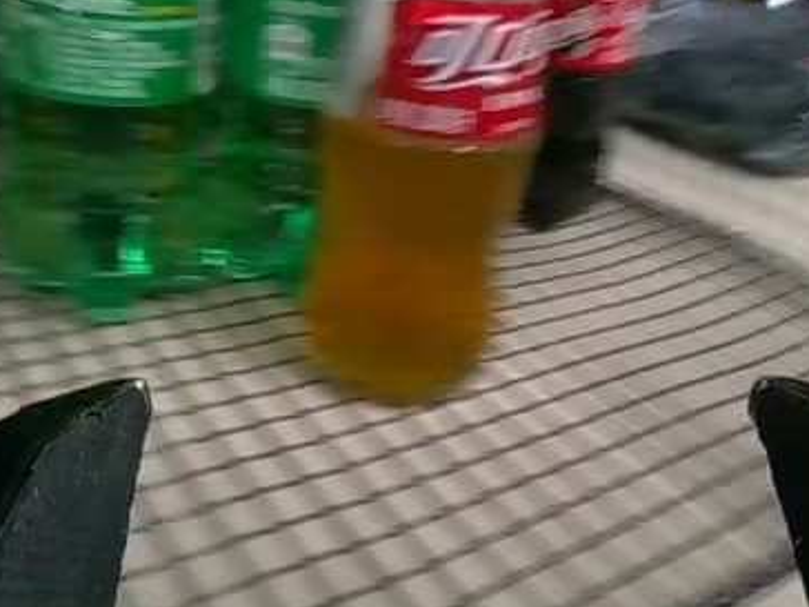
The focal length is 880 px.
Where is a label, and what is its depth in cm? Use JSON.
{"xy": [461, 78], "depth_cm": 20.3}
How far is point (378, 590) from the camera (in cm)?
17.8
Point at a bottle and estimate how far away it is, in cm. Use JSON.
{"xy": [432, 121], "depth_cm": 21.0}
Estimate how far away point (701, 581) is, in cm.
18.7
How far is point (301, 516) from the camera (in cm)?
19.5
